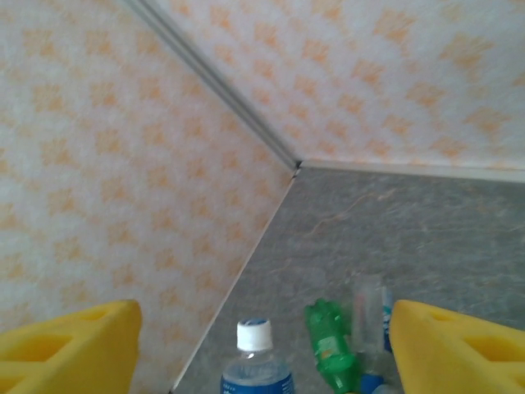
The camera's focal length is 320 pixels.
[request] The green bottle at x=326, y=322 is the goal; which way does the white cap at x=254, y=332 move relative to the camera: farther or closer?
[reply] farther
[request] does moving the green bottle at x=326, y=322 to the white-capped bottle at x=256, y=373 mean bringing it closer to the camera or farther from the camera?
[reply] closer
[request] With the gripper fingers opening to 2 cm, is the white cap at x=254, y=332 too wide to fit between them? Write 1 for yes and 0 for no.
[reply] 1
